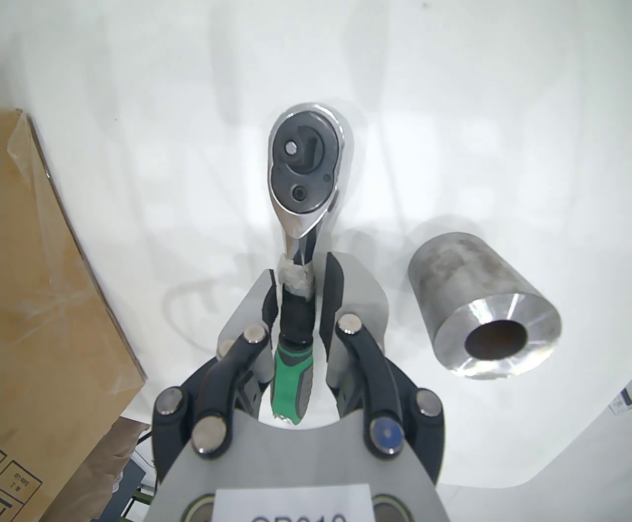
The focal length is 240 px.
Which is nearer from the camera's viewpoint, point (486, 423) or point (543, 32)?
point (543, 32)

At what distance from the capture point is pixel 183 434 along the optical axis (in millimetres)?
61

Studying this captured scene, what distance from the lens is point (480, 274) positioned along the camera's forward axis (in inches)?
3.06

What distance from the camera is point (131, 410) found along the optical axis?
263 millimetres

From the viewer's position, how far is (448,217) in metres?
0.104

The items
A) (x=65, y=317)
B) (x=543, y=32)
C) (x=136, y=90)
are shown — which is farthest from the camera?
(x=65, y=317)

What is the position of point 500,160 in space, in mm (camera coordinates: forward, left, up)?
(90, -75, 39)

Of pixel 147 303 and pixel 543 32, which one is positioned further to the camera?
pixel 147 303

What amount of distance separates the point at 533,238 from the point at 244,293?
15.2 centimetres

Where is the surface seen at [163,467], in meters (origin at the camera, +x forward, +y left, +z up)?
(0.055, 0.036, -0.050)

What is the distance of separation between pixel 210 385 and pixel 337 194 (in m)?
0.087

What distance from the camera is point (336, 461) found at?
2.05 inches

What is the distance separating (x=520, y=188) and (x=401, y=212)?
0.048 metres

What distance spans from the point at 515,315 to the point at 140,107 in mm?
171

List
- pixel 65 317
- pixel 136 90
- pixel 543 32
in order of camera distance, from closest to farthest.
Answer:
pixel 543 32, pixel 136 90, pixel 65 317

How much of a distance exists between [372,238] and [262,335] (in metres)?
0.067

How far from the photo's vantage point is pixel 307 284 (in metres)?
0.111

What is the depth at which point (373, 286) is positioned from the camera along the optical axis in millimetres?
97

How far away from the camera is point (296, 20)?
0.080 m

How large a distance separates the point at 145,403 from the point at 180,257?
208mm

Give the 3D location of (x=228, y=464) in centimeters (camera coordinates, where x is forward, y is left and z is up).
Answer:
(5.1, 1.8, -4.5)

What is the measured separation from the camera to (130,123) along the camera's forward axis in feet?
0.361

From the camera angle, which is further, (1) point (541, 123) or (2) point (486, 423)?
(2) point (486, 423)
